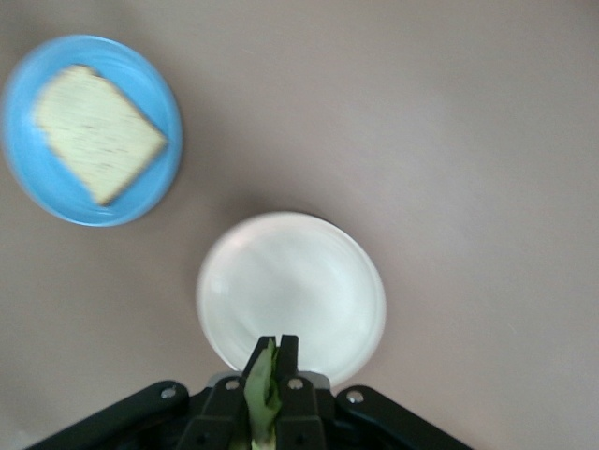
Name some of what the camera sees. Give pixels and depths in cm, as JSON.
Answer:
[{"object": "blue plate", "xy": [55, 201], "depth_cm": 40.8}, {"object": "lettuce", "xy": [261, 390], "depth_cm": 11.6}]

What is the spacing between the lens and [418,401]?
41.5cm

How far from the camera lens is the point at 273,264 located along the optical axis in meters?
0.40

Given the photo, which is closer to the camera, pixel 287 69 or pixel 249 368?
pixel 249 368

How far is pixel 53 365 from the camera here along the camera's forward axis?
46.2 centimetres

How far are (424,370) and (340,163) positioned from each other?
9.93 inches

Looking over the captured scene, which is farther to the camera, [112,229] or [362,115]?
[112,229]

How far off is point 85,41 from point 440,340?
1.644 ft

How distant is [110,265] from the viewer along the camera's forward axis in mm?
434

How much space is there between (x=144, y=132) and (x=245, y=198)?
12.7 centimetres

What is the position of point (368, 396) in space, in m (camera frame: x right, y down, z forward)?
(0.020, 0.051, 0.109)

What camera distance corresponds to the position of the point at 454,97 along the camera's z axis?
14.51 inches

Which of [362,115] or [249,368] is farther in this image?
[362,115]

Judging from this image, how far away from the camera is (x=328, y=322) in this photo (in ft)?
1.34

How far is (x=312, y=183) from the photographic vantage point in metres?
0.40

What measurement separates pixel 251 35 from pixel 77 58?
0.19m

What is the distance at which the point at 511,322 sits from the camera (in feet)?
1.29

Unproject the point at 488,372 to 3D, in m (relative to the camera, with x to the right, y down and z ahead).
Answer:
(0.209, 0.163, 0.402)
